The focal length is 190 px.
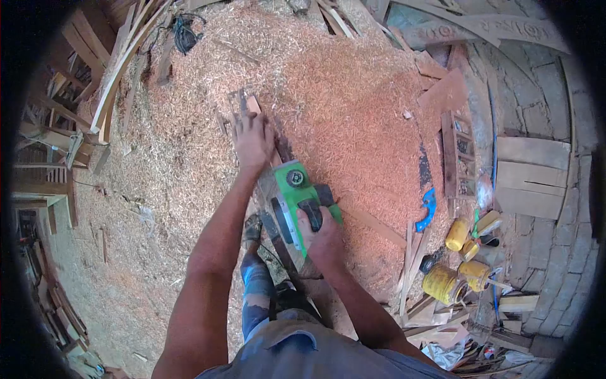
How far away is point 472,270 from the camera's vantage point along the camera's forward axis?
724mm

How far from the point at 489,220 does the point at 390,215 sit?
708mm

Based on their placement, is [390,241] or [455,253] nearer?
[390,241]

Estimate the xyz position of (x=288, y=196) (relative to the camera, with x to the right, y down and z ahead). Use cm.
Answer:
(-4.6, 0.6, 44.7)

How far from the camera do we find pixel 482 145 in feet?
2.42

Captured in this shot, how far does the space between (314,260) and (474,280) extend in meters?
0.99

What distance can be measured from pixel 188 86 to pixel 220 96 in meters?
0.18

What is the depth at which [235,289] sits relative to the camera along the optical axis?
117.4 cm

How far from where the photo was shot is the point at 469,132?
1.982 feet

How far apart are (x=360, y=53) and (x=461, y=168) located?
0.64 metres

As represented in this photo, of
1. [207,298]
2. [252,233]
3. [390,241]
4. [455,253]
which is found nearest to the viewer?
[207,298]

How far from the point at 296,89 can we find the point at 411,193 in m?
0.55

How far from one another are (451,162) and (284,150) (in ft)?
2.09

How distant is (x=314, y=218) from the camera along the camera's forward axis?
0.39 metres

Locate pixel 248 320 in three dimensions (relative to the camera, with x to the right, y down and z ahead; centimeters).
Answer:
(-20.8, 43.5, 54.2)

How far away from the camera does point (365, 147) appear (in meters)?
0.62

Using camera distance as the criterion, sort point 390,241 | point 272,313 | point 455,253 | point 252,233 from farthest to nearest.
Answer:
point 252,233 → point 455,253 → point 390,241 → point 272,313

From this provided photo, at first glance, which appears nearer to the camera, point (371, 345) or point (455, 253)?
point (371, 345)

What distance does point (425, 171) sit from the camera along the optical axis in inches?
25.76

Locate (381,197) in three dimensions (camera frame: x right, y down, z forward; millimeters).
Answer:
(248, 11, 627)

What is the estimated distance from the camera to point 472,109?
681 millimetres

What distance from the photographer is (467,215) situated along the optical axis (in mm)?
757

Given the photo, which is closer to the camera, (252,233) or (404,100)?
(404,100)
